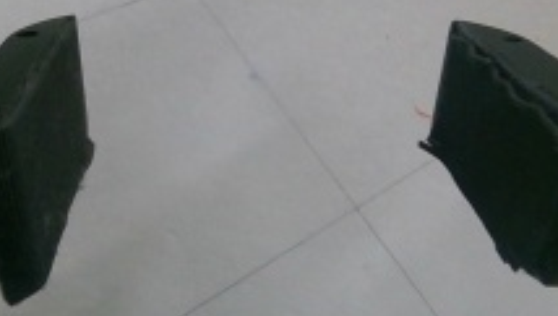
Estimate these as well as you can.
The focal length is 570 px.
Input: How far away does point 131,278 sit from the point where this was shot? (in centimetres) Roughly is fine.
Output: Estimated at 14 cm.
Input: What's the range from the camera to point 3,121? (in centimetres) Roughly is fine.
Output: It's 7 cm away.
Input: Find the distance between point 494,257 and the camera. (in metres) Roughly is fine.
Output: Its depth is about 0.16 m.
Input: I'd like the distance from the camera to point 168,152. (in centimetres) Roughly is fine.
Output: Its depth is about 16 cm.
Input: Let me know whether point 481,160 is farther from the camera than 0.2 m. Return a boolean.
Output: false
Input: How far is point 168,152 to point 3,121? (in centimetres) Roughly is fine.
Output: My estimate is 9 cm.
